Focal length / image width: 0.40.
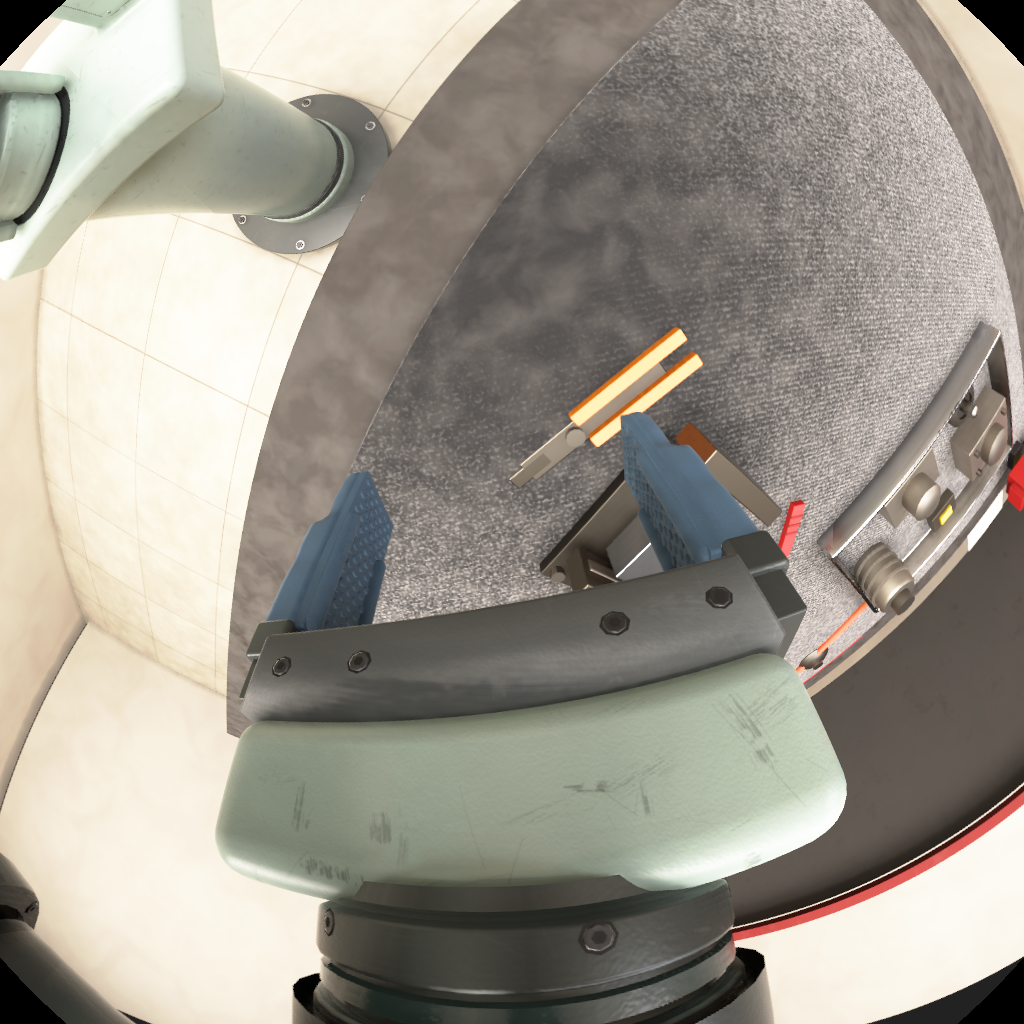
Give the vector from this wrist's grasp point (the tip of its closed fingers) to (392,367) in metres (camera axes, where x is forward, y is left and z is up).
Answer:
(0.212, 0.110, 0.124)

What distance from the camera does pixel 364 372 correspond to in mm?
365

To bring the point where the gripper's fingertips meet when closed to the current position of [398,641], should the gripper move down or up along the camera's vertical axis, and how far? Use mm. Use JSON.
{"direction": "down", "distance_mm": 37}

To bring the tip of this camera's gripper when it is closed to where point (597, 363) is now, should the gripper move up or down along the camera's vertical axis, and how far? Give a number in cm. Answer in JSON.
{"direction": "up", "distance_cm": 12.6}

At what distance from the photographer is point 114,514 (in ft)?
4.322

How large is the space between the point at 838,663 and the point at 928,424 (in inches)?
30.94

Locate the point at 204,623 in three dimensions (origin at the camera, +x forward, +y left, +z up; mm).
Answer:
(1772, 1713, -621)

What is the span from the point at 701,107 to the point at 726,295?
195 millimetres

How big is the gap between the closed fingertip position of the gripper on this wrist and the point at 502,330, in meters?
0.241

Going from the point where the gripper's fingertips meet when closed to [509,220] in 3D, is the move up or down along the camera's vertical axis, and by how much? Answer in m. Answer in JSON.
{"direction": "up", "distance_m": 0.231}

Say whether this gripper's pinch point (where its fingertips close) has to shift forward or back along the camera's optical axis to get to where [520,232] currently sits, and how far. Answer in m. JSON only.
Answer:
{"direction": "forward", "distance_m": 0.138}

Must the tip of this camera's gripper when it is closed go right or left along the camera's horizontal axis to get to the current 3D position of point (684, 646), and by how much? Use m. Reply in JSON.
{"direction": "right", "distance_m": 0.030}

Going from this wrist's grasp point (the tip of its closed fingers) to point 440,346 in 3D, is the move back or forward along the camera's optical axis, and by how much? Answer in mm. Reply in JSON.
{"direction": "forward", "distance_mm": 196}

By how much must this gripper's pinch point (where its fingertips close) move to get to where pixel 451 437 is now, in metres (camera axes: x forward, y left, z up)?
(0.251, 0.056, 0.060)

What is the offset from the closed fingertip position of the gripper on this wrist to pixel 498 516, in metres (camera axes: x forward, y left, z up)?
(0.311, 0.010, -0.020)

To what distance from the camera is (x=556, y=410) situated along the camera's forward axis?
0.392m

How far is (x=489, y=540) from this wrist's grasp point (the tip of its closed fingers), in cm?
33.6

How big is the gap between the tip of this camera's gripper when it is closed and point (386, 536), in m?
0.050

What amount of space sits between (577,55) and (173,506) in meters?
1.915

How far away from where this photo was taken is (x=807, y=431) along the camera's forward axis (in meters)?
0.413
